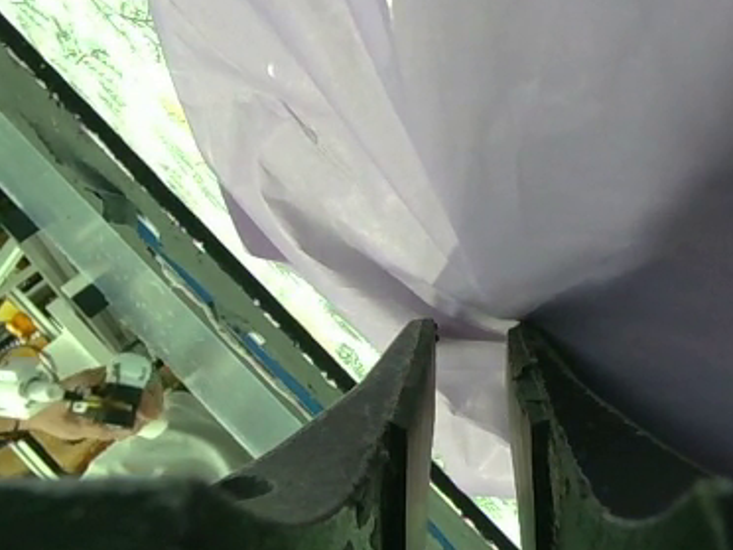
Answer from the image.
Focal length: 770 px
Question: From the wrist camera, does the thin lilac-purple paper near (643, 71) show up left or right of the gripper?
(A) right
(B) left
Answer: A

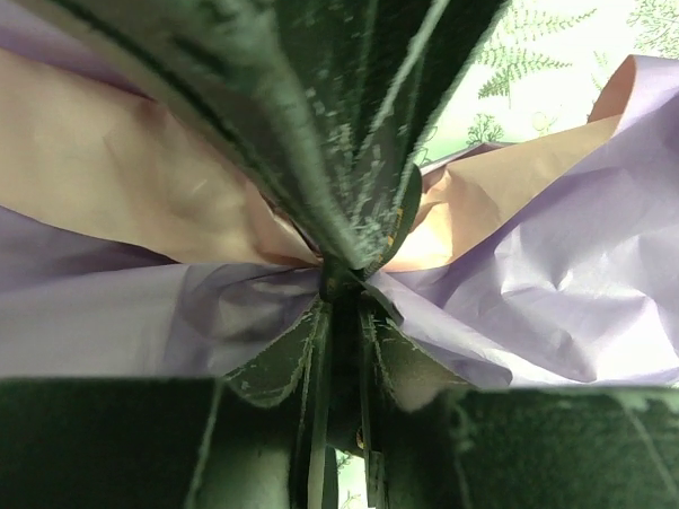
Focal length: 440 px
Question: From the wrist camera, does the paper near (591, 235) show up left or right of the gripper?
(A) left
(B) right
Answer: B

